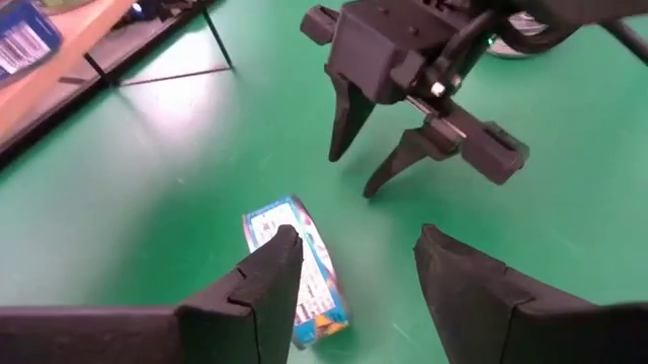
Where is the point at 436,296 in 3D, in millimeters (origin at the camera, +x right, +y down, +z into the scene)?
(30, 30, 88)

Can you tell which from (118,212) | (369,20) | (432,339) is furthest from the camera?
(118,212)

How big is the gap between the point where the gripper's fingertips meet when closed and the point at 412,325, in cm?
13.1

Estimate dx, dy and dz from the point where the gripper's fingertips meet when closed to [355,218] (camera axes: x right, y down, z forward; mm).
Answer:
(13, 9, 159)

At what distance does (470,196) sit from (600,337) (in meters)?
0.232

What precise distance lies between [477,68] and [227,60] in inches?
13.10

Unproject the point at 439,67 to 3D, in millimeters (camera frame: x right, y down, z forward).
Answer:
(64, -67, 186)

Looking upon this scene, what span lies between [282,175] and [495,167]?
18.9 cm

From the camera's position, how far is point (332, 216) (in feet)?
0.899

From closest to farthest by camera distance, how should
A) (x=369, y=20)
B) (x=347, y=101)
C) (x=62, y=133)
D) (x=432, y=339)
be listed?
(x=369, y=20)
(x=432, y=339)
(x=347, y=101)
(x=62, y=133)

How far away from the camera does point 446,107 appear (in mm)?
207

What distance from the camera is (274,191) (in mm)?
305

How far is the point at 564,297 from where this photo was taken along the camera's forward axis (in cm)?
6.0

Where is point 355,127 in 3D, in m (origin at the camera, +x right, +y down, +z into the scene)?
(0.024, -0.048, 0.274)

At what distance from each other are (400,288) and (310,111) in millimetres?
221

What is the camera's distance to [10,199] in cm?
37.9

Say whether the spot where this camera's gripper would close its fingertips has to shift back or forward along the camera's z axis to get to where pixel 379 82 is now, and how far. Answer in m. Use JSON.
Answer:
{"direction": "forward", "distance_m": 0.060}

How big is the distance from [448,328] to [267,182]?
0.823 ft

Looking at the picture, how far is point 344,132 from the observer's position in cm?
26.7

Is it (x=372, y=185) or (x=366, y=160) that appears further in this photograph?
(x=366, y=160)

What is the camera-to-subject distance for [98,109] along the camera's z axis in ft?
1.546

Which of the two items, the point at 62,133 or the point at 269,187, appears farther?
the point at 62,133

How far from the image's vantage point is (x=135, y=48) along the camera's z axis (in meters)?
0.543

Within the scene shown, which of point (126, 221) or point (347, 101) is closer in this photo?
point (347, 101)

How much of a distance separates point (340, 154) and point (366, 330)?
0.461 ft

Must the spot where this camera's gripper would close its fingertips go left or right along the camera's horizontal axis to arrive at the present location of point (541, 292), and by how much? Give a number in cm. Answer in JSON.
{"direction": "right", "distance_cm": 3.1}

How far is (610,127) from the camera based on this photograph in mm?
272
